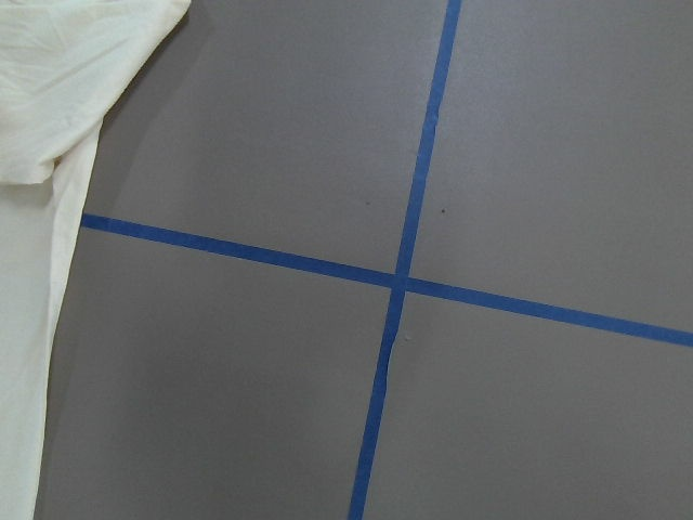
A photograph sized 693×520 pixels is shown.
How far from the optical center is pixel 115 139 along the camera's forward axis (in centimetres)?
36.2

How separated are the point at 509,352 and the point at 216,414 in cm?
20.7

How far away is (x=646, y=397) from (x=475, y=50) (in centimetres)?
27.9

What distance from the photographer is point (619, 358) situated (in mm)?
353

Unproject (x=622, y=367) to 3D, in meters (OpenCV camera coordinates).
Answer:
(0.193, 0.077, 0.352)

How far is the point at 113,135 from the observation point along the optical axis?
1.190 ft

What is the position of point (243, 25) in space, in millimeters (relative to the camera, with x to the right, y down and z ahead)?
(-78, -174, 374)

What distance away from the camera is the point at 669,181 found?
0.369 metres

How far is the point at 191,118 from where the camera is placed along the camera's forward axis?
1.197 ft

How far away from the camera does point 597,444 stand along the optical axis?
1.135 ft

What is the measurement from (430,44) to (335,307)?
0.683 feet

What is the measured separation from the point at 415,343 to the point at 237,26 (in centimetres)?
26.7

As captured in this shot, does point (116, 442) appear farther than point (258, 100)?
No

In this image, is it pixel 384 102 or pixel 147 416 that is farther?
pixel 384 102

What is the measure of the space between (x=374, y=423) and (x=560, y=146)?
241 millimetres

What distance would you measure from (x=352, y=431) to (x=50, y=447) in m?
0.203

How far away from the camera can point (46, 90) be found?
0.363 meters

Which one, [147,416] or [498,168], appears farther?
[498,168]

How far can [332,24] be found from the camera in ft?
1.231

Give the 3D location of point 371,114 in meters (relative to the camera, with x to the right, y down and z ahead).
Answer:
(0.018, -0.106, 0.368)

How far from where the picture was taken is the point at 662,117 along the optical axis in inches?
14.74
